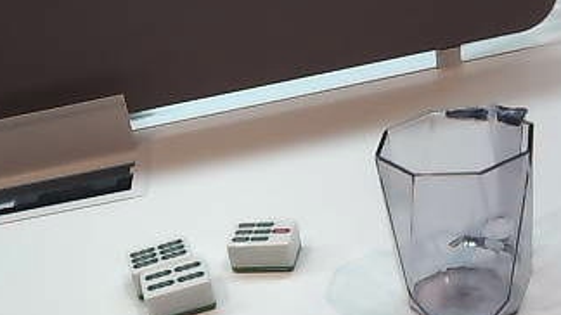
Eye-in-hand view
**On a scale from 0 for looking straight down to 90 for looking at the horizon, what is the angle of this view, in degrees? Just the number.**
65

